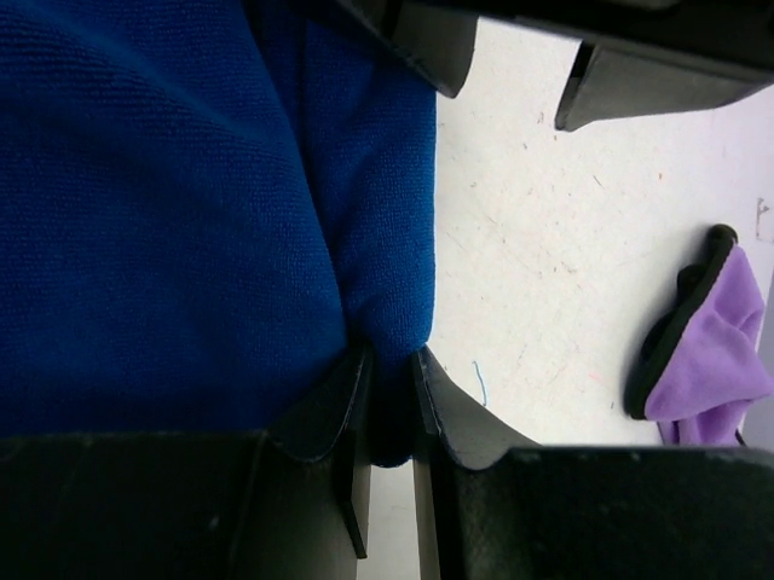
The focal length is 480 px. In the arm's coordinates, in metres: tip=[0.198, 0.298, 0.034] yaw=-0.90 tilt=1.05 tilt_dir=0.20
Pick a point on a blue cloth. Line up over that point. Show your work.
Blue cloth: at (215, 175)
Where the gripper would land: (352, 348)
Gap right in the picture ≈ -0.055 m
Gap up in the picture ≈ 0.046 m
Picture right, in the arm's axes = (cos(yaw), sin(yaw)) = (cos(-0.90), sin(-0.90)) = (0.622, -0.783)
Picture up, in the arm's axes = (-sin(yaw), cos(yaw)) = (0.783, 0.622)
Move = gap right × picture right + gap up × picture up = -0.055 × (0.622, -0.783) + 0.046 × (0.783, 0.622) = (0.002, 0.072) m
New position = tip + move = (0.198, 0.298) + (0.002, 0.072) = (0.200, 0.370) m
Distance to move = √(0.002² + 0.072²) = 0.072 m
Lined up already (within 0.02 m)? 0.072 ≥ 0.02, so no
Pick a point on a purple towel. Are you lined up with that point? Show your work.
Purple towel: at (714, 377)
Where the gripper would land: (352, 348)
Gap right in the picture ≈ 0.261 m
Gap up in the picture ≈ -0.033 m
Picture right, in the arm's axes = (cos(yaw), sin(yaw)) = (cos(-0.90), sin(-0.90)) = (0.622, -0.783)
Picture up, in the arm's axes = (-sin(yaw), cos(yaw)) = (0.783, 0.622)
Move = gap right × picture right + gap up × picture up = 0.261 × (0.622, -0.783) + (-0.033) × (0.783, 0.622) = (0.137, -0.225) m
New position = tip + move = (0.198, 0.298) + (0.137, -0.225) = (0.335, 0.073) m
Distance to move = √(0.137² + (-0.225)²) = 0.263 m
Lined up (within 0.02 m)? 0.263 ≥ 0.02, so no
